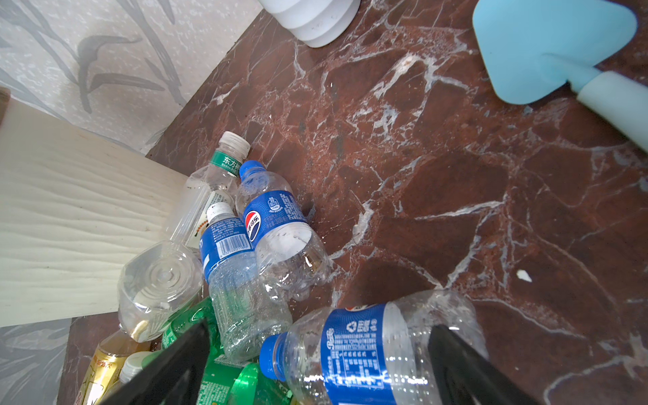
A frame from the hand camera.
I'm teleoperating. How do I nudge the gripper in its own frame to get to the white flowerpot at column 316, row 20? 5 mm right, then 147 mm up, then 262 mm forward
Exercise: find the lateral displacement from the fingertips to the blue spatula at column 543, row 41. 164 mm right
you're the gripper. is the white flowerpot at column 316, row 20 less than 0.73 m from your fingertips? yes
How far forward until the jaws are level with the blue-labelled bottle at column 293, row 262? about 79 mm
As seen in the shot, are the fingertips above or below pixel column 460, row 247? below
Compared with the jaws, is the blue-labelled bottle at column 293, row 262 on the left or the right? left
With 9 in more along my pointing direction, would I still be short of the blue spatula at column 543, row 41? no
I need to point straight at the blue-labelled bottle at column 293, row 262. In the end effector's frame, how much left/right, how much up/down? 15 mm left, then 31 mm down
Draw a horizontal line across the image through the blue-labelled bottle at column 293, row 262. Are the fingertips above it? no
